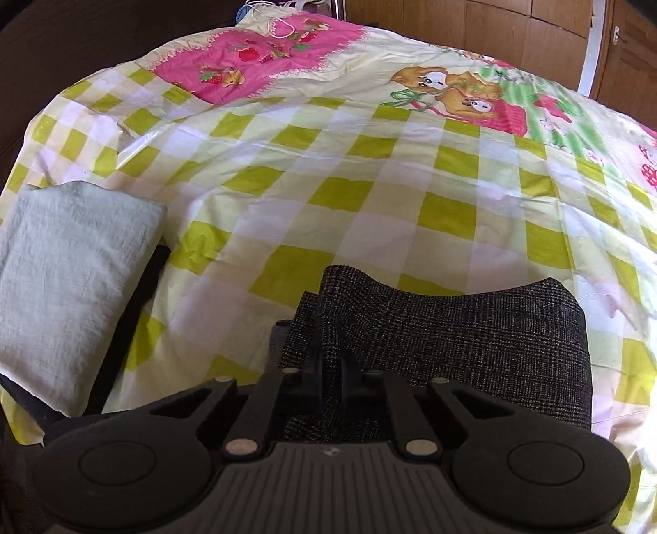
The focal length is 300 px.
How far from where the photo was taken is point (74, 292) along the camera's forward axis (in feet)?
0.661

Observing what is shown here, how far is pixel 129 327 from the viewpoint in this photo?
227mm

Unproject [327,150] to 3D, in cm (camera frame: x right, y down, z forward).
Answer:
(-0.6, -17.6, 37.3)

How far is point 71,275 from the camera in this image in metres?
0.208

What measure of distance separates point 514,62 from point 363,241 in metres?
2.120

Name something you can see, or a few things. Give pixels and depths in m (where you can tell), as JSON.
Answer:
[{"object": "folded pants", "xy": [451, 328]}, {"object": "ribbed black housing", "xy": [329, 452], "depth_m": 0.055}, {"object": "bedspread", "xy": [349, 193], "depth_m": 0.306}]

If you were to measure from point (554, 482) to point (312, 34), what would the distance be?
1.163m

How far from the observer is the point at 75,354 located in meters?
0.174

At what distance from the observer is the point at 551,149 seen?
1.161 feet

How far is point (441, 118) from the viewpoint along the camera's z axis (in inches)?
16.18

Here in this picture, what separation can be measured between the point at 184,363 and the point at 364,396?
0.582ft

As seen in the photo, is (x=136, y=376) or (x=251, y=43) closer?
(x=136, y=376)

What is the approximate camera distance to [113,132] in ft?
1.282

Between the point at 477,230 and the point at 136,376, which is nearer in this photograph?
the point at 136,376

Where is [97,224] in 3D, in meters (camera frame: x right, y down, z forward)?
(-0.232, -0.060, 0.234)

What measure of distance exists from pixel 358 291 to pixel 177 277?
0.189 m

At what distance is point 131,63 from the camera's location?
0.432 m

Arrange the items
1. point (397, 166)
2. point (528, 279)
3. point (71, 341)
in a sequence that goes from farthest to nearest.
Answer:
point (397, 166) → point (528, 279) → point (71, 341)
